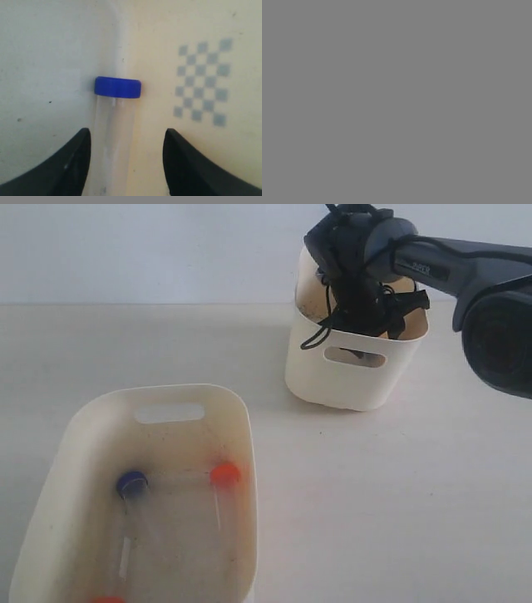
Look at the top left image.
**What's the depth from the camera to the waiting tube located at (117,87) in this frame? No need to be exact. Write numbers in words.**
Thirteen centimetres.

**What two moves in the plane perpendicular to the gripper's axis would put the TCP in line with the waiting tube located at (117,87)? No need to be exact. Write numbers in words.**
One centimetre to the left; three centimetres up.

